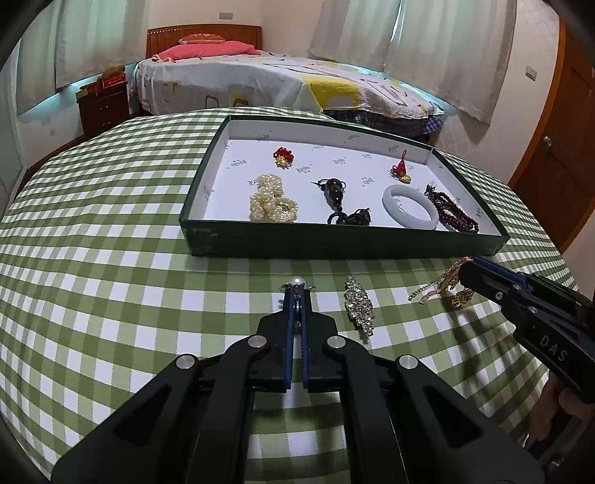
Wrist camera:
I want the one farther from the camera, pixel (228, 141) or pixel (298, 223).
pixel (228, 141)

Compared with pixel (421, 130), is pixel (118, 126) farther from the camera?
no

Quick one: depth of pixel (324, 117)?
0.447m

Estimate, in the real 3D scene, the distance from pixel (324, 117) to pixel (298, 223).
0.408m

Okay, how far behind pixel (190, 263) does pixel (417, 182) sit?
0.138m

